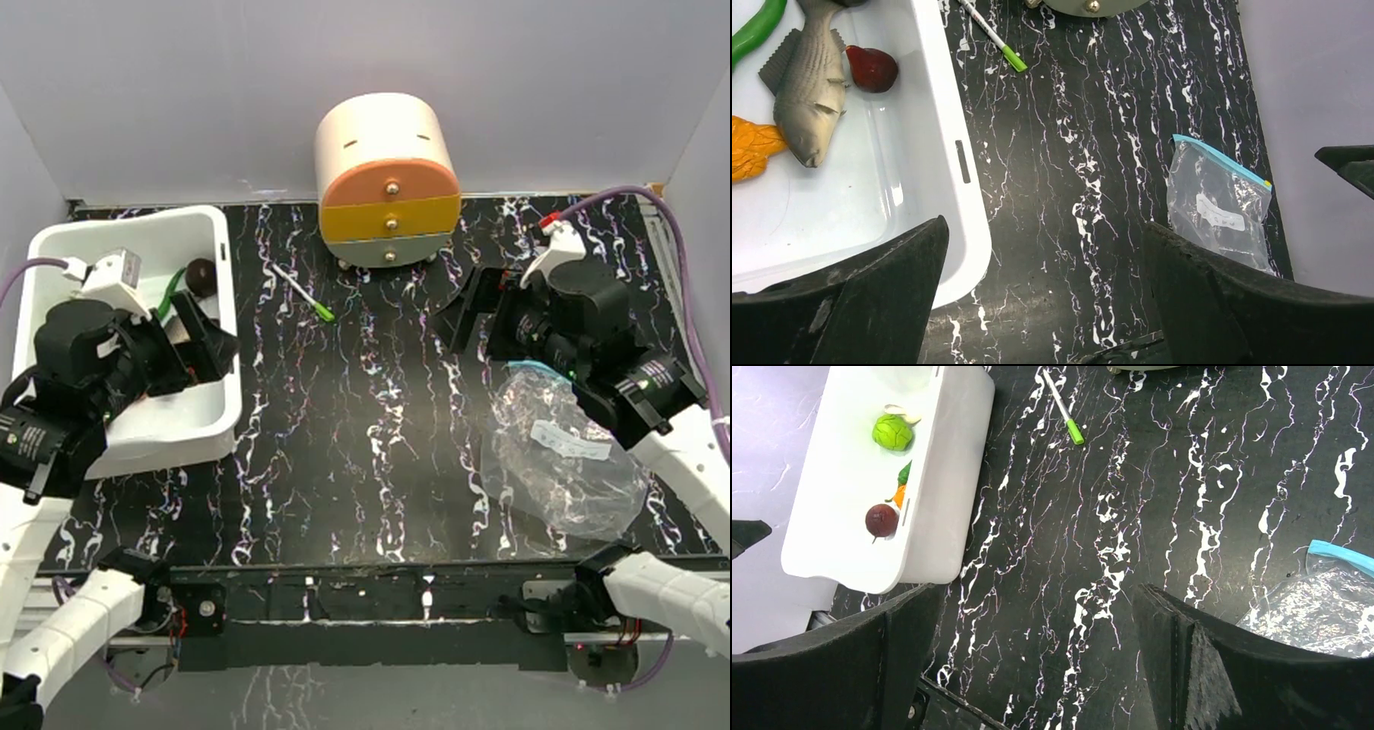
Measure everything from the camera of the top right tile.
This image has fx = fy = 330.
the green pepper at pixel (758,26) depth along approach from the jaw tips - 249 mm
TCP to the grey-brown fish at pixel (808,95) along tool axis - 189 mm
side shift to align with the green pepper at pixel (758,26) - left 291 mm
